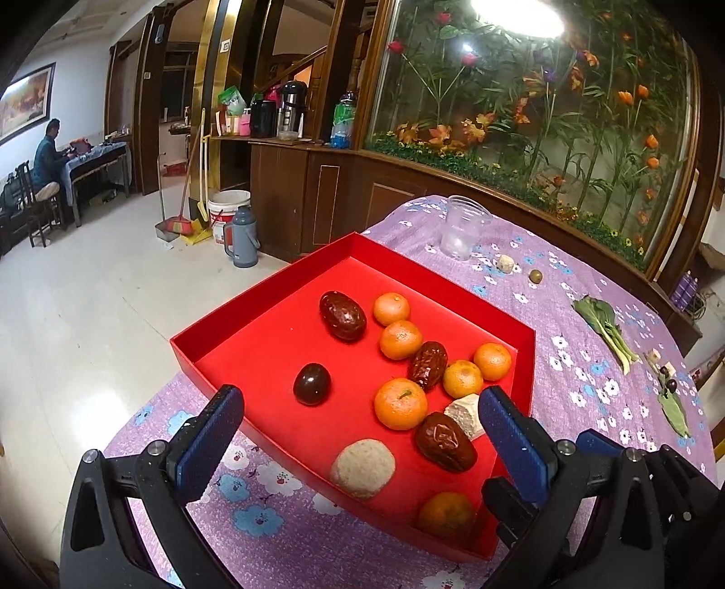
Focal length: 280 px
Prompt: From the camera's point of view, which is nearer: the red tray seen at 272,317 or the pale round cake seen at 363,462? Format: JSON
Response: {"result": "pale round cake"}

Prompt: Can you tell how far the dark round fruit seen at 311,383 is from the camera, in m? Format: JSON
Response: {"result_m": 0.172}

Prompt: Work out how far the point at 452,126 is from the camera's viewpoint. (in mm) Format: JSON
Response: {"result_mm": 1093}

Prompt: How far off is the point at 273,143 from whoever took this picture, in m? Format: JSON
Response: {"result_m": 1.253}

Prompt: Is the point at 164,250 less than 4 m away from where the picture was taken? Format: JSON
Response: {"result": true}

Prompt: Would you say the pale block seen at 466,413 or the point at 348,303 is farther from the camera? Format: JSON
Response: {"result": "point at 348,303"}

